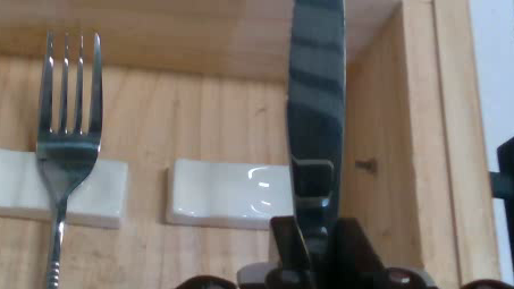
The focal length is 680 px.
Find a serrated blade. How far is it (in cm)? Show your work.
Pixel: (318, 77)
Endpoints: (288, 80), (345, 80)
Span in pixels = 345 − 288 = 57 px
Real span ≈ 1.4 cm
Depth = focal length × real span ÷ span in pixels = 680 × 1.4 ÷ 57 = 16.7 cm
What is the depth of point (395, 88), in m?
0.332
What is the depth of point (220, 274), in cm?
35.9
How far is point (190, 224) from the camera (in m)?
0.367
